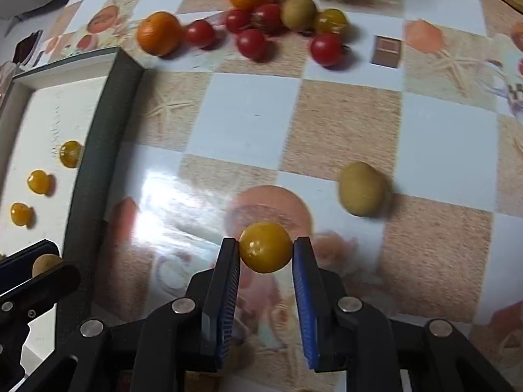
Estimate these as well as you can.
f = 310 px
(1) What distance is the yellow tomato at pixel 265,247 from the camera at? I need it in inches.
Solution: roughly 4.5 inches
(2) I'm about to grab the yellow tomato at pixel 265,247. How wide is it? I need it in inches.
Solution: roughly 0.8 inches
